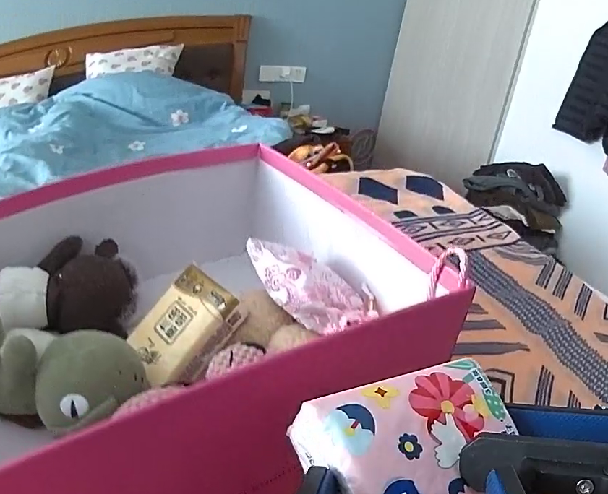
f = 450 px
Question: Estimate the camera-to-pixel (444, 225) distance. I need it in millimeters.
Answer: 528 mm

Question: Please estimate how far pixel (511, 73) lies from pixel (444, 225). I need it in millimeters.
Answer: 1516 mm

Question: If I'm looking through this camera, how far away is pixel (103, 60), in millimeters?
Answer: 1657 mm

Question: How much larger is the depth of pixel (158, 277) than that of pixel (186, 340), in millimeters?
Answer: 129 mm

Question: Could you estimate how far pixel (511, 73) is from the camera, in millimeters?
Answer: 1669 mm

